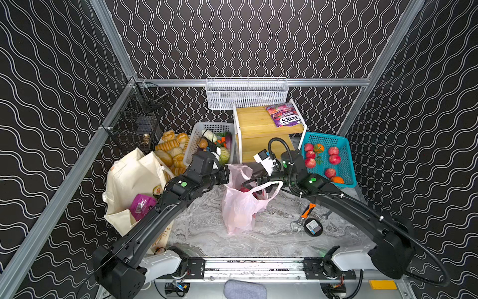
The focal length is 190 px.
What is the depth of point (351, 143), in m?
1.13
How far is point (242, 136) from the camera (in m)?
0.77
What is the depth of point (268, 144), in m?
0.61
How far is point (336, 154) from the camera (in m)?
1.09
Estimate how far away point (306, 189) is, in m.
0.56
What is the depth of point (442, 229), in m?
0.60
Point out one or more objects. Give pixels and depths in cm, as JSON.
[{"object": "red apple", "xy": [334, 159], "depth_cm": 105.8}, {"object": "purple Fox's candy bag", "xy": [285, 114], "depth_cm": 81.9}, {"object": "black round tape measure", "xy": [313, 227], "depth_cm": 84.8}]
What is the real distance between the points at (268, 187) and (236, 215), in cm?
19.1
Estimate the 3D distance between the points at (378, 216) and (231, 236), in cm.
58.8
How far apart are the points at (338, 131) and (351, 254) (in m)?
0.86
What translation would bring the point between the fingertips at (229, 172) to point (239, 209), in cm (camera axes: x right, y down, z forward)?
4.1, 13.6, -6.1
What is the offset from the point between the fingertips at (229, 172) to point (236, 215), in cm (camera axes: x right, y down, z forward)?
2.9, 16.1, -5.1
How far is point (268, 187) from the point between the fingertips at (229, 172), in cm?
20.7
